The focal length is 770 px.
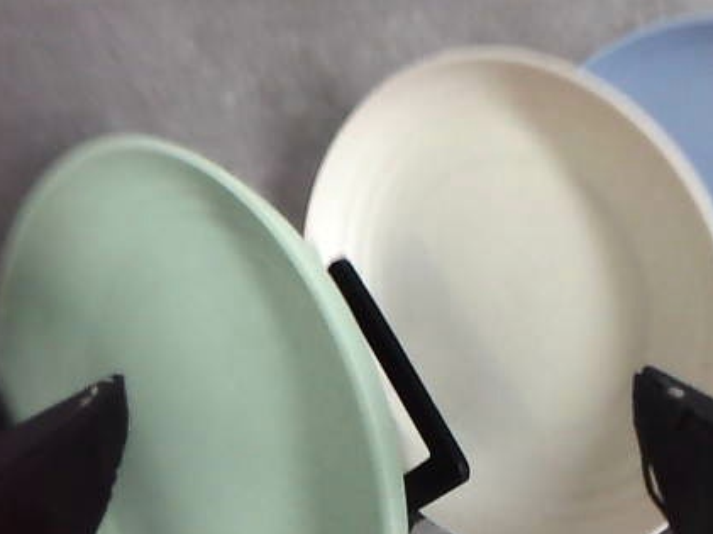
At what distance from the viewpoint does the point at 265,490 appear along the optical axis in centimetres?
23.7

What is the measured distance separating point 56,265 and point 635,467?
0.222 m

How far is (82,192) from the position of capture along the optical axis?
0.880 feet

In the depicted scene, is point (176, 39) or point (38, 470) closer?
point (38, 470)

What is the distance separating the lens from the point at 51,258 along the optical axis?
0.283m

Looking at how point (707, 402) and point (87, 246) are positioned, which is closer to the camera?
point (707, 402)

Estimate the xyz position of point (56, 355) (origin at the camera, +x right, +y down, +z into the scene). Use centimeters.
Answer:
(-11.0, 3.2, 28.9)

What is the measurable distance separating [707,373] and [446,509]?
0.133 meters

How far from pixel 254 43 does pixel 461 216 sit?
0.225m

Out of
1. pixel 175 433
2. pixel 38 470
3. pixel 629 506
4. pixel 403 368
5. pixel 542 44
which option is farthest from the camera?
pixel 542 44

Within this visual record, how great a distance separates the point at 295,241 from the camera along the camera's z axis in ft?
0.667

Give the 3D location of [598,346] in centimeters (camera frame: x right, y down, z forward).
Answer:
(9.4, 3.1, 29.7)

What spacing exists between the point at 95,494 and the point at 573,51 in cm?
53.5

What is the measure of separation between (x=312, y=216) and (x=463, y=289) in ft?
0.265

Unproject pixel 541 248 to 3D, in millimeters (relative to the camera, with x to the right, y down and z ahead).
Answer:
(75, -8, 311)

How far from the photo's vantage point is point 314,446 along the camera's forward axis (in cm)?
22.0

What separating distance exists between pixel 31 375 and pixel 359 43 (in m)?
0.318

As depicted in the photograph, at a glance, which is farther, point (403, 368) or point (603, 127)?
point (403, 368)

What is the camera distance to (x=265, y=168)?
1.457 ft

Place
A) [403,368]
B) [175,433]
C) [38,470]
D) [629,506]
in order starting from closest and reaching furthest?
[38,470] < [175,433] < [629,506] < [403,368]

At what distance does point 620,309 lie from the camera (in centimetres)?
28.7

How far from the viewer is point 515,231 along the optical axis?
1.041 ft

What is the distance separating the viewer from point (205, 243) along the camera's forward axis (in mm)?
238
